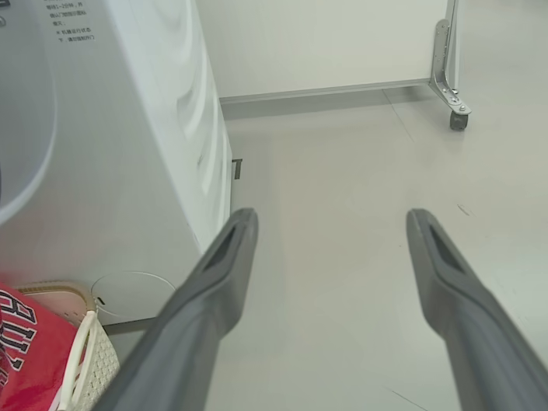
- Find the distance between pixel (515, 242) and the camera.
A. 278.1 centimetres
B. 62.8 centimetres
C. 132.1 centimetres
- B. 62.8 centimetres
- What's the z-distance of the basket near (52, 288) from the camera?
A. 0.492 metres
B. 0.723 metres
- A. 0.492 metres
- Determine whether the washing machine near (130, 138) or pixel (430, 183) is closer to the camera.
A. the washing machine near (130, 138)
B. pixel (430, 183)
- A. the washing machine near (130, 138)
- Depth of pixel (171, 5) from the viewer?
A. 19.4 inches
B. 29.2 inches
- A. 19.4 inches
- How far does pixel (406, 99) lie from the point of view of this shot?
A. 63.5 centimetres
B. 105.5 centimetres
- B. 105.5 centimetres
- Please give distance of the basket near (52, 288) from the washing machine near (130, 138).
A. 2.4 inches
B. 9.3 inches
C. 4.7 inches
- B. 9.3 inches
